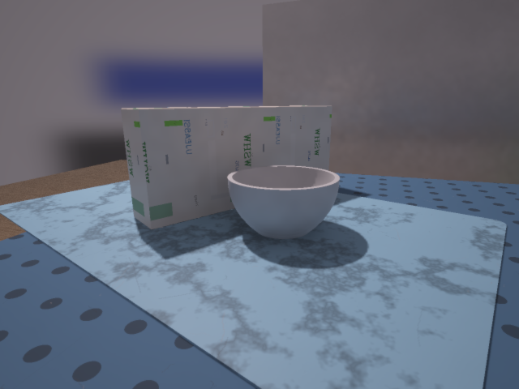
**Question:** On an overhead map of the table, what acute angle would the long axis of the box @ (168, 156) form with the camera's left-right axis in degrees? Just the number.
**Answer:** 40

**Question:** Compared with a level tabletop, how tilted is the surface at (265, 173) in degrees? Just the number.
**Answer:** 86

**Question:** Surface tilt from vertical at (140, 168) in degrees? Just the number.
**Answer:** 0

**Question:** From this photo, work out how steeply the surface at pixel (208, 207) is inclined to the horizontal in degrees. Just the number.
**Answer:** 90

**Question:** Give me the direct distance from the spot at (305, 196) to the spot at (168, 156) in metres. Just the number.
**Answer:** 0.126

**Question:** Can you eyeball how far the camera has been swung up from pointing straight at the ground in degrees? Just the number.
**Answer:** 74

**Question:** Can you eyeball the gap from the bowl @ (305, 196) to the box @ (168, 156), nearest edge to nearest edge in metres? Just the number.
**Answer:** 0.025

